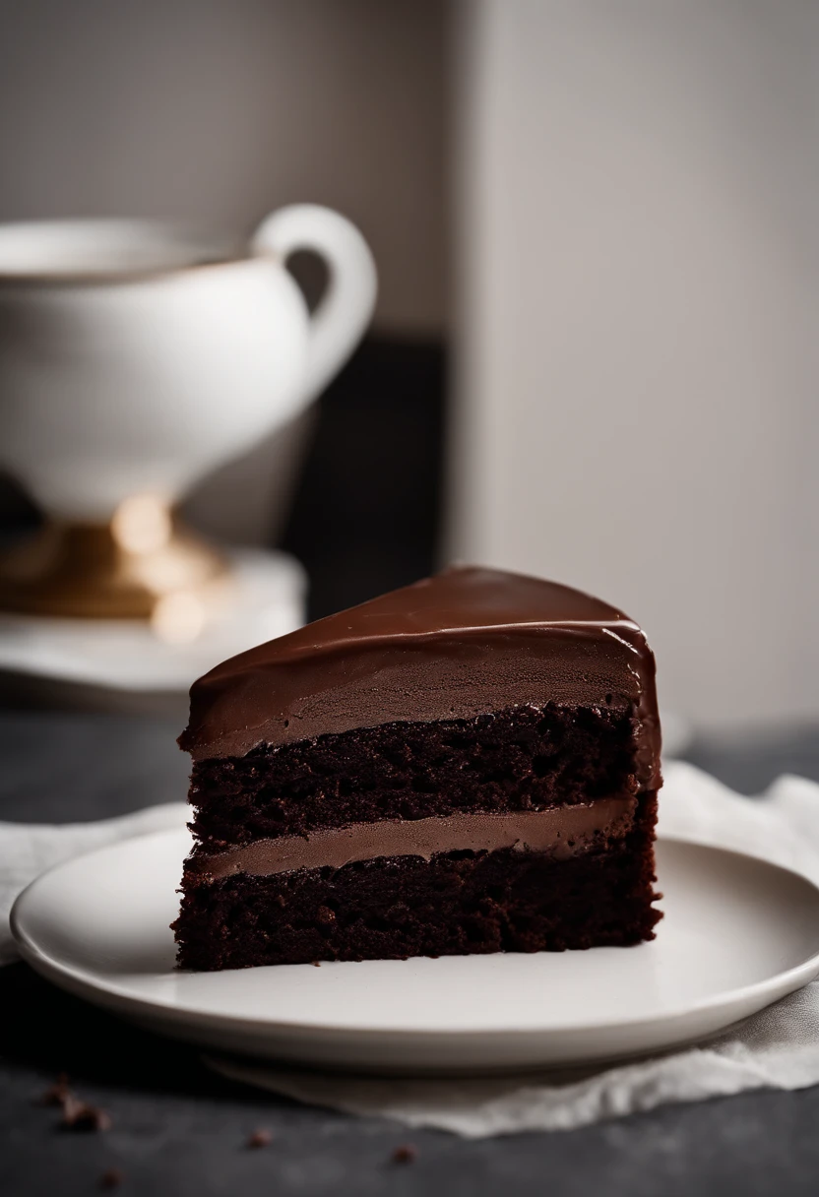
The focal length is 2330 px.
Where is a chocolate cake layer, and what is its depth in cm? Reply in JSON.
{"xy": [426, 905], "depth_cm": 49.7}
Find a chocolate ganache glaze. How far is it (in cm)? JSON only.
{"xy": [431, 666], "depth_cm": 49.0}
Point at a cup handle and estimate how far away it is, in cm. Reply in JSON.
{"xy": [339, 289], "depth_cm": 78.6}
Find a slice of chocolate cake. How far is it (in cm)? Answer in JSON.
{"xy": [426, 781], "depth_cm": 49.5}
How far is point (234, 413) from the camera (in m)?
0.735
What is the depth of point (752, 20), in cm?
87.2
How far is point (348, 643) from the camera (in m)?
0.485
